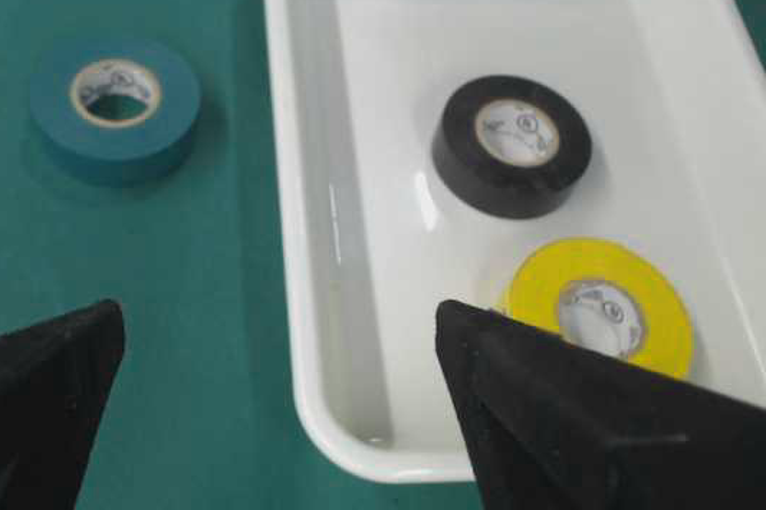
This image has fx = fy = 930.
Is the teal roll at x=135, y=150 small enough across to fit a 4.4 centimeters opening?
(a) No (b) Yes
(a)
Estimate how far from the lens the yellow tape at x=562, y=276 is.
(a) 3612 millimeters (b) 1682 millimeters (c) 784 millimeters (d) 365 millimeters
(d)
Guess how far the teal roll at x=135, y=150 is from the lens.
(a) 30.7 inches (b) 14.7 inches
(b)
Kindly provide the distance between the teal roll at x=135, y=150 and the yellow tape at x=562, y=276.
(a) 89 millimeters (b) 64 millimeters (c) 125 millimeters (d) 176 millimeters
(d)
